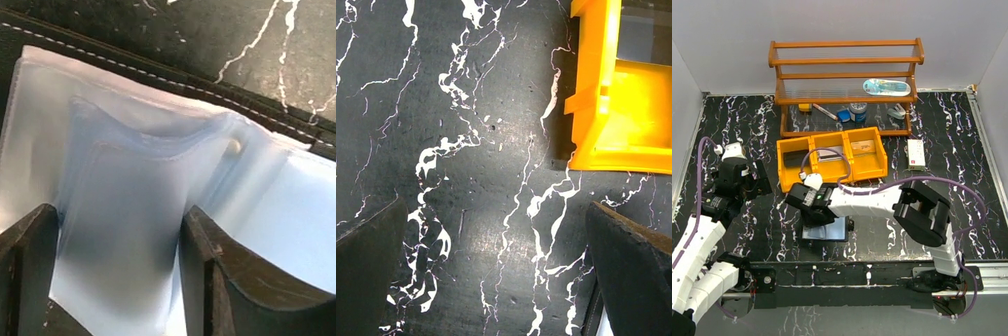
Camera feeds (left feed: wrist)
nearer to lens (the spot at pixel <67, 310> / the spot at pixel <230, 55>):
The spot at pixel <230, 55>
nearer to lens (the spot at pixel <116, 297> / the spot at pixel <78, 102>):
The spot at pixel <78, 102>
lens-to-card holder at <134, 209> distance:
14 centimetres
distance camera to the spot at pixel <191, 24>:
13 centimetres
